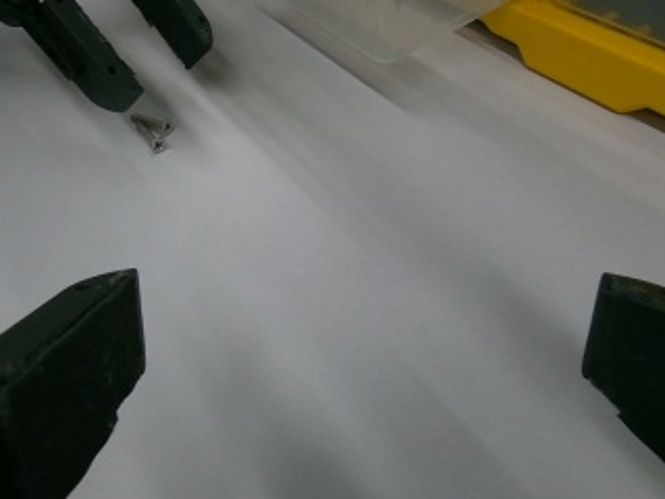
how far the screws at x=152, y=129 from the spot at pixel x=335, y=65
(Unit: inches) Number only. 3.8
need distance the spot at pixel x=564, y=181 to the spot at pixel x=580, y=302
(Unit: inches) Number only. 2.2
Tell me the distance from the viewpoint to the spot at pixel x=564, y=181. (Unit: inches) Number only. 7.1
Tell me how far it is between the spot at pixel x=545, y=169 and the spot at pixel x=412, y=275. (Unit: inches) Number only. 3.0
Which of the spot at pixel x=506, y=468 and the screws at x=152, y=129 is at the greater distance from the camera? screws at x=152, y=129
Say whether the spot at pixel x=404, y=433 sits closer to the lens than the spot at pixel x=580, y=302 does. Yep
